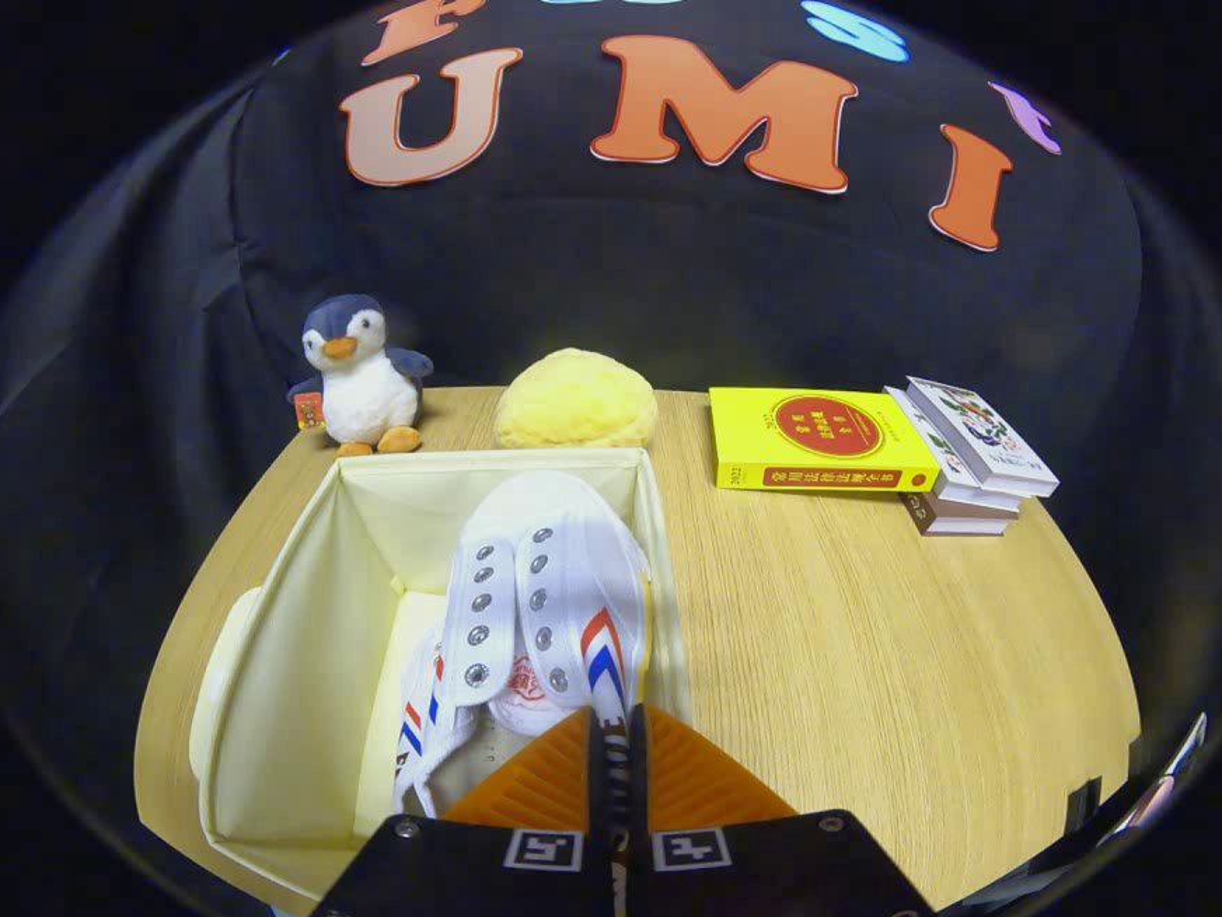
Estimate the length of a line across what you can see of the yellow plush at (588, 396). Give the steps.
Physical size ≈ 14.9 cm
Edges: (501, 399), (654, 395)
Apparent size = √((654 − 501)² + (399 − 395)²) = 153 px
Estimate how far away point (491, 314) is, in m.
0.637
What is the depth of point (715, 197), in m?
0.457
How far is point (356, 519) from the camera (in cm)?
28.4
